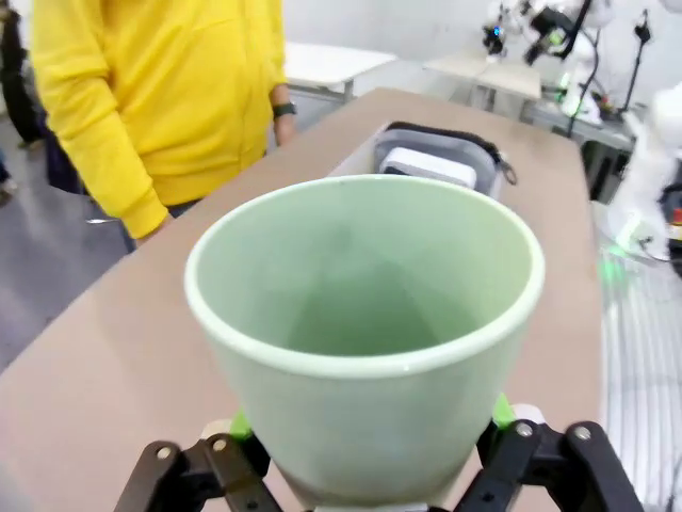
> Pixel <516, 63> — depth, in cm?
215.1 centimetres.
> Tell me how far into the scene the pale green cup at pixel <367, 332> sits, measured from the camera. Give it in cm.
14.1 centimetres.
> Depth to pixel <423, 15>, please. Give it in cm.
299.4 centimetres.
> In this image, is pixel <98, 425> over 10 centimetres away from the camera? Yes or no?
Yes.
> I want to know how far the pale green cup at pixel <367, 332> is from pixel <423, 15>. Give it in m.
3.732 metres.
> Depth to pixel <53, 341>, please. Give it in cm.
35.4 centimetres.
